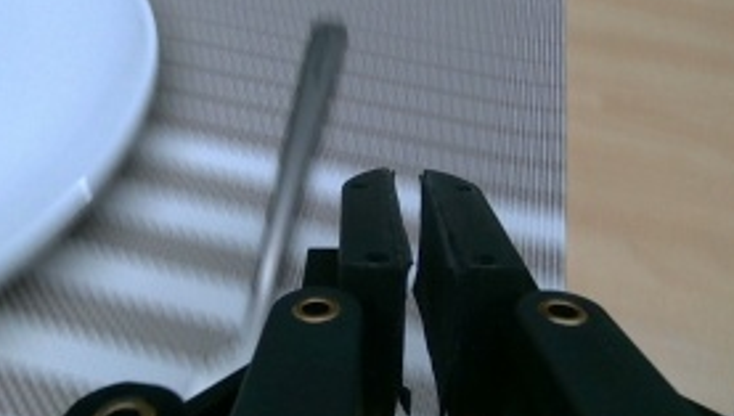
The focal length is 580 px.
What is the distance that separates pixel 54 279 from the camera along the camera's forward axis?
0.149 metres

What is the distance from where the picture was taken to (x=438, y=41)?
0.217 m

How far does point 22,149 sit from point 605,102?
192 millimetres

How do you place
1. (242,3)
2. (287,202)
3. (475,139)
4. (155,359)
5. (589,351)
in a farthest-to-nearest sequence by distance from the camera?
(242,3) → (475,139) → (287,202) → (155,359) → (589,351)

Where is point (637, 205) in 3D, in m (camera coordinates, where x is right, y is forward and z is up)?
(0.083, 0.177, 0.001)

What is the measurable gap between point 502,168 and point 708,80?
3.89 inches

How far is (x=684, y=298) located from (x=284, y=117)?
129mm

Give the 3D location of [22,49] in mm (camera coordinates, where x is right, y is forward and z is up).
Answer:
(-120, 195, 56)

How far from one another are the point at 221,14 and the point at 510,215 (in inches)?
5.27

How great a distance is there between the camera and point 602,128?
0.641ft

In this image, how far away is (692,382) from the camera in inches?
5.75

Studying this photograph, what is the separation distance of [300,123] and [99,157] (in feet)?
0.206

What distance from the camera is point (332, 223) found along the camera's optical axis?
6.49 inches

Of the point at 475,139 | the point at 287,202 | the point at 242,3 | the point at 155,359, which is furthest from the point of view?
the point at 242,3

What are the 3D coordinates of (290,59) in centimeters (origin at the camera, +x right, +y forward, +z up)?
(-2.8, 20.5, 5.4)

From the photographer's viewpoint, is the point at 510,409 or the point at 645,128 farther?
the point at 645,128

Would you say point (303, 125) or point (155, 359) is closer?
point (155, 359)

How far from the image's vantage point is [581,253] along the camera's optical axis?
16.6 cm

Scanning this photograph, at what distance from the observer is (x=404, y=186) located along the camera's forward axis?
174 millimetres

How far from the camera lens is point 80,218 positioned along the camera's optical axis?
0.160 m

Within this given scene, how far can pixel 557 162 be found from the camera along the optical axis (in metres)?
0.185

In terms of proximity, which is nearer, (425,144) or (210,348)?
(210,348)

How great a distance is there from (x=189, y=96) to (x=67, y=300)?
0.077m
